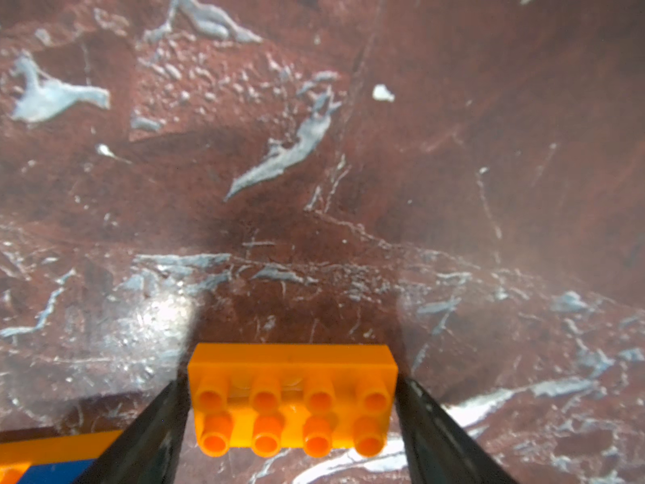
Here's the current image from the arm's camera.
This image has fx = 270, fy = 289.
<question>Find the distance between the eight-stud orange brick located at x=292, y=402 and the point at x=230, y=93. Answer in metres.</question>
<answer>about 0.084 m</answer>
<question>depth from camera for the eight-stud orange brick located at x=292, y=402
Answer in metres.</question>
<answer>about 0.084 m</answer>
<question>I'd like the distance from the camera to the point at x=73, y=325. Answer in metres.</question>
<answer>about 0.080 m</answer>
<question>What's the camera depth reading for the point at x=393, y=102? Answer in metres.</question>
<answer>about 0.073 m</answer>
<question>Estimate the camera's range to the point at x=230, y=93. Answer in metres.</question>
<answer>about 0.067 m</answer>
<question>So how far away from us is the point at x=554, y=26 in this picture? Answer in metres.</question>
<answer>about 0.072 m</answer>
<question>i need the depth for the point at x=602, y=130
Answer in metres.</question>
<answer>about 0.082 m</answer>
<question>Find the distance between the point at x=194, y=116 and the camera. Answer in metres.</question>
<answer>about 0.067 m</answer>
